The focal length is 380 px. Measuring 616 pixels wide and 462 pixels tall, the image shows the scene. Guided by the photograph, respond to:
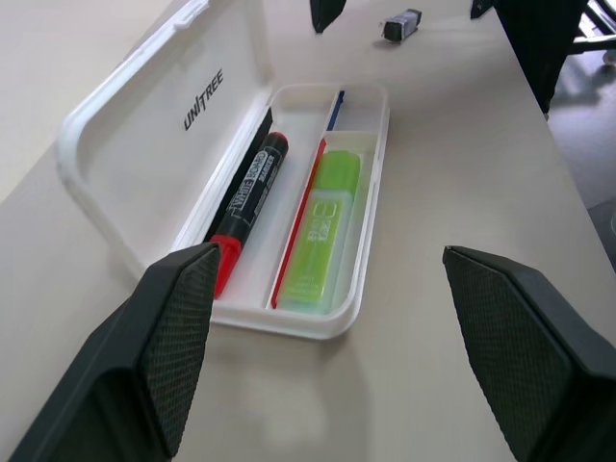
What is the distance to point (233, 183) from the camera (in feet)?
0.692

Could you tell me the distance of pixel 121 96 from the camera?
0.426 ft

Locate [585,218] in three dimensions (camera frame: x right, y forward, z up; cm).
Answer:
(13.4, 18.0, 0.7)

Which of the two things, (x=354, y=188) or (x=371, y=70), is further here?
(x=371, y=70)

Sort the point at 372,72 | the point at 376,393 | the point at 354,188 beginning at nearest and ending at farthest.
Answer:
1. the point at 376,393
2. the point at 354,188
3. the point at 372,72

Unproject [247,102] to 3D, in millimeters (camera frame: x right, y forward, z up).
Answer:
(-38, 238, 82)

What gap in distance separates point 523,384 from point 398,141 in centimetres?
18.7

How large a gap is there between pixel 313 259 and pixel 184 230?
0.069 m

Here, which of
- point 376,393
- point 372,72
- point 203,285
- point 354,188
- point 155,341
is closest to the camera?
point 155,341

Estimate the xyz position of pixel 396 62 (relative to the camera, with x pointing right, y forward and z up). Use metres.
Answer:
(0.070, 0.299, 0.136)

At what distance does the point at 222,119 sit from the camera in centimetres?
21.2

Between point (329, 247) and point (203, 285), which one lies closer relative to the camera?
point (203, 285)

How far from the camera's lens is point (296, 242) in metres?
0.176

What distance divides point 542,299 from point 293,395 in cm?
10.3

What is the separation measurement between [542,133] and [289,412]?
0.213 m

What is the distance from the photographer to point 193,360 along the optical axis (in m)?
0.079

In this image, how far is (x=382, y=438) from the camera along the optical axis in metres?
0.129

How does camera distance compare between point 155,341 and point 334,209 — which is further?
point 334,209

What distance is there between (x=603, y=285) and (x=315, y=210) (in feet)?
0.419

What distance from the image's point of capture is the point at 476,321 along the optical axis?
8.5cm

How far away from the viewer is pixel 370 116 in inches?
9.80

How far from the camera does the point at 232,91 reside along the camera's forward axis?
21.7 centimetres

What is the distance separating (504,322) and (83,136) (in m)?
0.126
